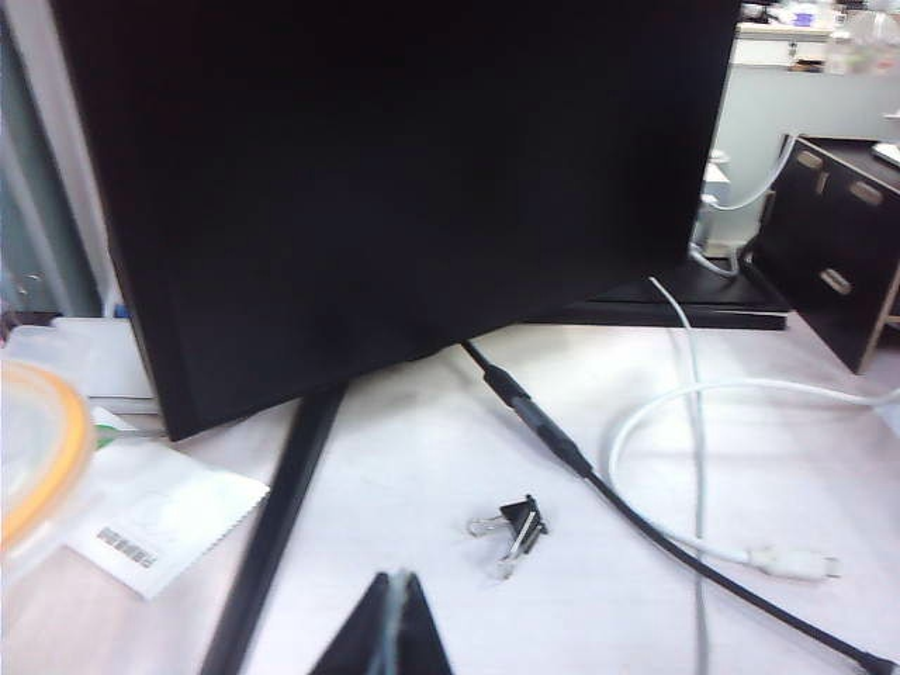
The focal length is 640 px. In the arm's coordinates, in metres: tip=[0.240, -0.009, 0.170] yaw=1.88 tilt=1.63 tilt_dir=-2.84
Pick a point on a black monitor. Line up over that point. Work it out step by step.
Black monitor: at (352, 186)
Where the gripper would land: below the image
Error right in the image ≈ -0.041 m
Error up in the image ≈ 0.219 m
Image right, in the arm's axes = (cos(yaw), sin(yaw)) = (cos(1.88), sin(1.88)) = (-0.304, 0.953)
Image up, in the arm's axes = (-sin(yaw), cos(yaw)) = (-0.953, -0.304)
Move = error right × image right + error up × image up = -0.041 × (-0.304, 0.953) + 0.219 × (-0.953, -0.304) = (-0.196, -0.106) m
Target = tip + move = (0.240, -0.009) + (-0.196, -0.106) = (0.044, -0.115) m
Distance to move = √((-0.196)² + (-0.106)²) = 0.223 m
Lined up before moving (within 0.02 m)? 0.223 ≥ 0.02, so no
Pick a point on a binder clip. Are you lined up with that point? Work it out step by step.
Binder clip: at (521, 516)
Where the gripper would land: below the image
Error right in the image ≈ 0.041 m
Error up in the image ≈ 0.163 m
Image right, in the arm's axes = (cos(yaw), sin(yaw)) = (cos(1.88), sin(1.88)) = (-0.304, 0.953)
Image up, in the arm's axes = (-sin(yaw), cos(yaw)) = (-0.953, -0.304)
Move = error right × image right + error up × image up = 0.041 × (-0.304, 0.953) + 0.163 × (-0.953, -0.304) = (-0.168, -0.010) m
Target = tip + move = (0.240, -0.009) + (-0.168, -0.010) = (0.072, -0.019) m
Distance to move = √((-0.168)² + (-0.010)²) = 0.168 m
Lined up (within 0.02 m)? 0.168 ≥ 0.02, so no
